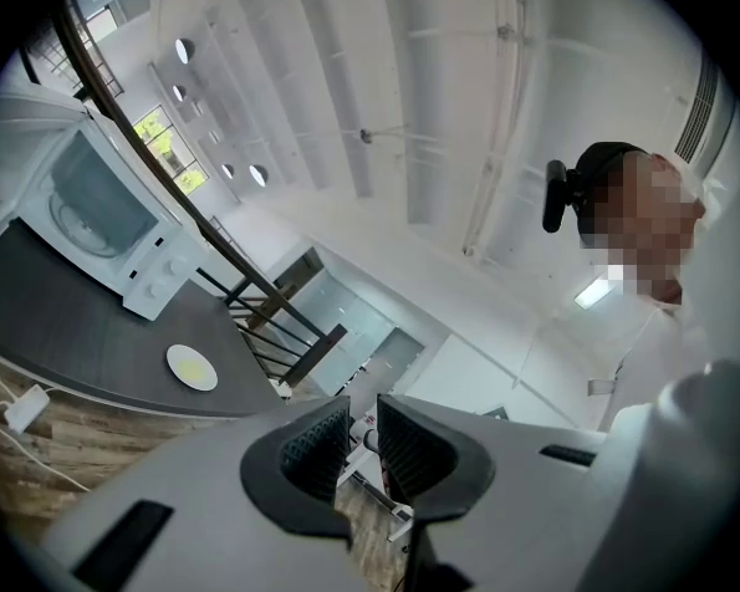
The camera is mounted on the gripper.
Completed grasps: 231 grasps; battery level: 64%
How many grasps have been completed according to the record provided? 231 grasps
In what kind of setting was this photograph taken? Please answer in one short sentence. It was taken indoors, in a bright room with a high white ceiling.
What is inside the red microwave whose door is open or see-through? The microwave is white, not red.
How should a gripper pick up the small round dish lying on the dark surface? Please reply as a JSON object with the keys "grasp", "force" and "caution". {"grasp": "pinch the rim from one side", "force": "gentle but secure", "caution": "keep it level and avoid knocking it against nearby objects"}
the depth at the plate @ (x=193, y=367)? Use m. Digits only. 0.37
